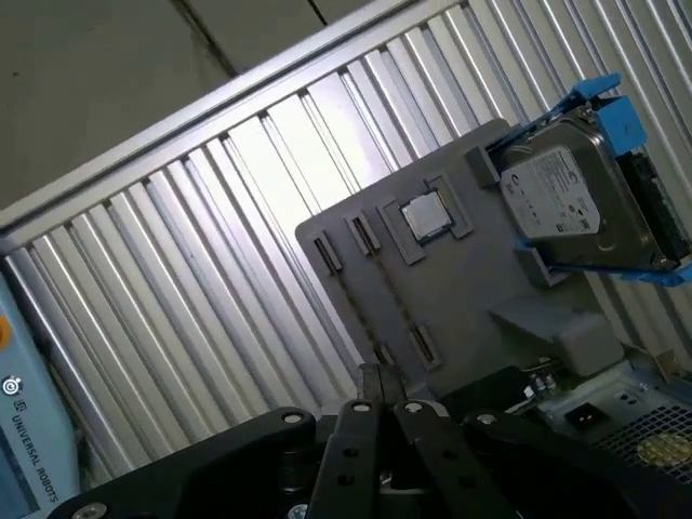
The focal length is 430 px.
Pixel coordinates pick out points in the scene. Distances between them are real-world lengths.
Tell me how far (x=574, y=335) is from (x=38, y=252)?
427mm

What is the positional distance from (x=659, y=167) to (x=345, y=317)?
0.30 m

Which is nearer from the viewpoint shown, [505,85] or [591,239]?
[591,239]

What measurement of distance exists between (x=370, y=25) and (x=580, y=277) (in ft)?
0.93

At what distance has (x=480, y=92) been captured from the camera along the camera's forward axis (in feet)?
1.21

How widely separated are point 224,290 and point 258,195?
3.50 inches

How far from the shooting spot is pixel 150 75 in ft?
3.69

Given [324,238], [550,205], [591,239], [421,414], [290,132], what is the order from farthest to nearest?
[290,132] → [324,238] → [550,205] → [591,239] → [421,414]

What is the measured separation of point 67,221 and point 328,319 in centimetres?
24.7

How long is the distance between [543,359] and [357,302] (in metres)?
0.16

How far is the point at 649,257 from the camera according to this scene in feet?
0.75

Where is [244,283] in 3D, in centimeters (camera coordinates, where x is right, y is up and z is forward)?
(-9.0, -1.7, 37.6)

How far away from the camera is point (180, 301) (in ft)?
1.24

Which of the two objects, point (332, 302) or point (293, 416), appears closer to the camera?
point (293, 416)

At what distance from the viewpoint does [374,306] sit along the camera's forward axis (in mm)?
367

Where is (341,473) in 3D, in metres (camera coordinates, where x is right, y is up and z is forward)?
(-0.001, -0.042, 0.085)

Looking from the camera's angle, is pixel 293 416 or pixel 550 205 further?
pixel 550 205

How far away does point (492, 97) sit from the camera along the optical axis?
36.5 cm

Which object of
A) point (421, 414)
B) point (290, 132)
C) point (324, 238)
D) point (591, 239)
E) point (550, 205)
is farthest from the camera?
point (290, 132)

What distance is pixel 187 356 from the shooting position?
1.246 feet

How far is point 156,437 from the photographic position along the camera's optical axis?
0.39 meters

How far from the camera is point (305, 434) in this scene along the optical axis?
4.37 inches

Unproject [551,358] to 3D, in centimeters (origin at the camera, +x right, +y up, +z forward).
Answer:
(15.9, -7.3, 33.0)
